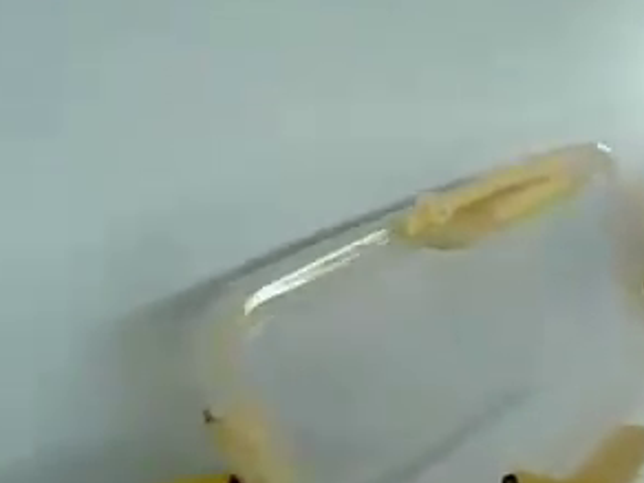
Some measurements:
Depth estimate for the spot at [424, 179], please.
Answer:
approx. 0.21 m
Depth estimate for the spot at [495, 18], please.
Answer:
approx. 0.24 m
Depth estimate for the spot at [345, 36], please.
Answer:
approx. 0.20 m
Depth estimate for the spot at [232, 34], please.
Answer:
approx. 0.19 m
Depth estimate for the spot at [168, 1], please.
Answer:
approx. 0.18 m
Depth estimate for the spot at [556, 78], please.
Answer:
approx. 0.26 m
